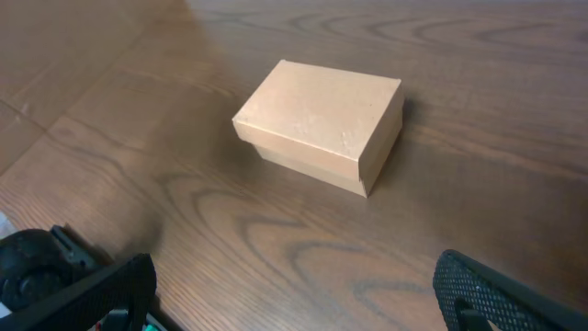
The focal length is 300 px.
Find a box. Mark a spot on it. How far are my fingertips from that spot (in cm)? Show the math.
Where the fingertips would meet: at (290, 273), depth ≈ 9.5 cm
Box: at (319, 118), depth ≈ 38.2 cm
Forward = object depth − fingertip depth = 38.2 − 9.5 = 28.7 cm
Right of the fingertips ≈ 3.6 cm
Down from the fingertips ≈ -9.4 cm
Total distance = √(forward² + right² + down²) = √(28.7² + 3.6² + (-9.4)²) = 30.4 cm
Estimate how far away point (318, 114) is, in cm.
38.5
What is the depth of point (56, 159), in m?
0.711
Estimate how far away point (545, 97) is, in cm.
41.4
